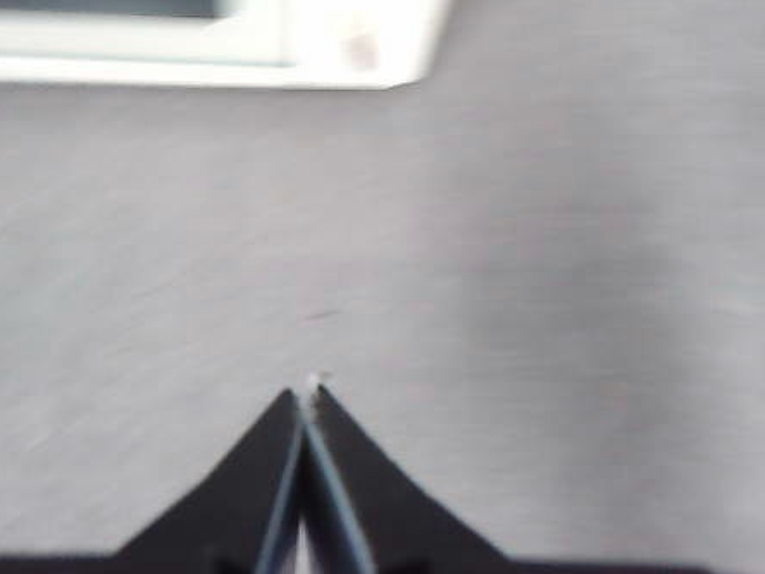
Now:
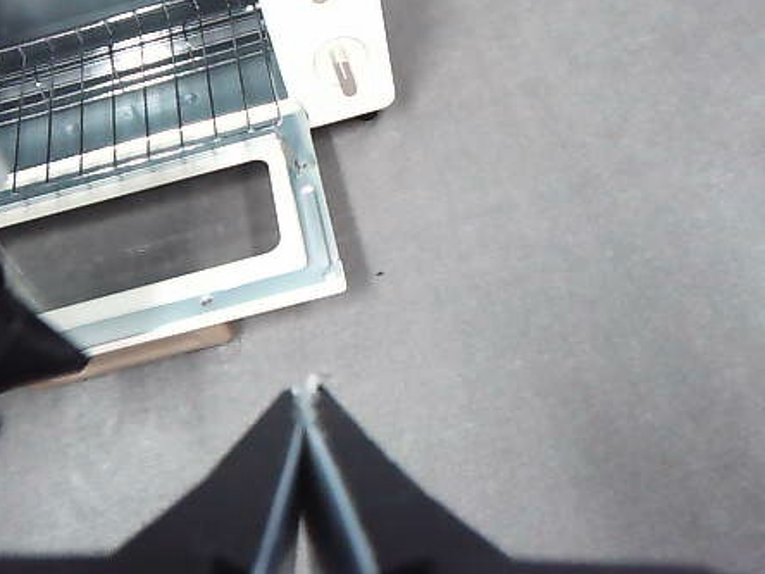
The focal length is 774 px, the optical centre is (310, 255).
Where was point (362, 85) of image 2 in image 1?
[382, 64]
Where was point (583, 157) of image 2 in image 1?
[606, 226]
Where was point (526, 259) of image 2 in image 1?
[508, 344]
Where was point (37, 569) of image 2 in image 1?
on the gripper
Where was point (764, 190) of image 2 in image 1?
out of view
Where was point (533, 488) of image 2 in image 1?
out of view
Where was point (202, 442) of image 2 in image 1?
[62, 481]
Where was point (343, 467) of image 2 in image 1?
on the gripper
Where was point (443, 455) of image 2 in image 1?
out of view
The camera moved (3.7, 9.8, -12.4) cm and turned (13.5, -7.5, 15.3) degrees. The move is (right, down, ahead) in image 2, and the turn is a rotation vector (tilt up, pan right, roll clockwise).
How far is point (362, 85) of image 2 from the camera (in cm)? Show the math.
Match in image 1: (382, 64)
Lens distortion: small
Corrected for the turn = (382, 64) rotated by (-13.5, 7.5, -15.3) degrees = (453, 221)
Disparity in y = 221 − 85 = 136 px
Pixels from centre = 221 − 255 = -34 px
Depth = (focal length × move down − pixels from centre × move ahead) / disparity = (774 × 9.8 − (-34) × (-12.4)) / 136 = (7585.2 − 421.6) / 136 = 7163.6 / 136 = 52.7 cm
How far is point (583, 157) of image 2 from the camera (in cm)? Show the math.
Match in image 1: (606, 226)
Lens distortion: small
Corrected for the turn = (606, 226) rotated by (-13.5, 7.5, -15.3) degrees = (736, 315)
Disparity in y = 315 − 157 = 158 px
Pixels from centre = 315 − 255 = 60 px
Depth = (focal length × move down − pixels from centre × move ahead) / disparity = (774 × 9.8 − 60 × (-12.4)) / 158 = (7585.2 − (-744)) / 158 = 8329.2 / 158 = 52.7 cm
